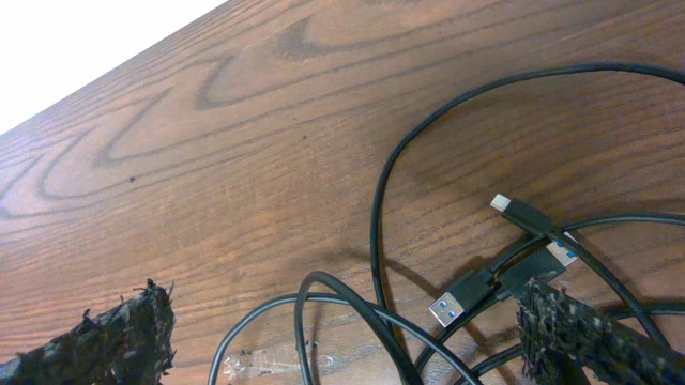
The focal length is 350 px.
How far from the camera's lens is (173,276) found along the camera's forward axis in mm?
269

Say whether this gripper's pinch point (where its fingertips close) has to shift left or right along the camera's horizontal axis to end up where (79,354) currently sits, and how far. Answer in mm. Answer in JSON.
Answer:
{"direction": "left", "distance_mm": 50}

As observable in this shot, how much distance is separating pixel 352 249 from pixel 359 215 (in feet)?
0.070

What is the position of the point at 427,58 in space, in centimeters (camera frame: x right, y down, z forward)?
(5.6, -8.4, 21.8)

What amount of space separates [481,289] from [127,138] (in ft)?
1.101

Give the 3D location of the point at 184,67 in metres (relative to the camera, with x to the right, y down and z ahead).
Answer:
(-0.144, -0.115, 0.321)

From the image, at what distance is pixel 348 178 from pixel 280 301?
0.090 metres

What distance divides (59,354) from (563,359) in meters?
0.100

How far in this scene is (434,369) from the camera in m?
0.177

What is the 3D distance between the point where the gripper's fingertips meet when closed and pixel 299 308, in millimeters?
124

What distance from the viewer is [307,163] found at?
0.239 meters

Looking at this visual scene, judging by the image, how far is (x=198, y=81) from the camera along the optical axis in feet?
1.011

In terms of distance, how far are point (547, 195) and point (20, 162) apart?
1.797ft

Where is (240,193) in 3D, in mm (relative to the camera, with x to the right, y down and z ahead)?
(-74, 1, 259)

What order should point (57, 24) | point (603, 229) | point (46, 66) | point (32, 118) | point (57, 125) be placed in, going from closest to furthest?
point (603, 229) → point (57, 24) → point (46, 66) → point (57, 125) → point (32, 118)

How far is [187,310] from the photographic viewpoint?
25.6 centimetres

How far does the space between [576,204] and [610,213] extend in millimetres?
14

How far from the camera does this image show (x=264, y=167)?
25.4cm

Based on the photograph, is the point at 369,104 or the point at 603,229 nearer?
the point at 603,229

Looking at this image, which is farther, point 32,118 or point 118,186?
point 32,118

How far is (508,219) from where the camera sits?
17.3cm

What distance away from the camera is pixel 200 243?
0.868ft

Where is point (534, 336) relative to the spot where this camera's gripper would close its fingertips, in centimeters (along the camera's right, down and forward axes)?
(4.7, 0.0, -1.2)

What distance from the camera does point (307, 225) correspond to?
22.9cm

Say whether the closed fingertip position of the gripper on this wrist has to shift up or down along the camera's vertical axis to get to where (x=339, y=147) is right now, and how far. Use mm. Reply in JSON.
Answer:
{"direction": "up", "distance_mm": 64}

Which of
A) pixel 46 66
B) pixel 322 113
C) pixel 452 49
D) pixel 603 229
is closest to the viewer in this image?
pixel 603 229
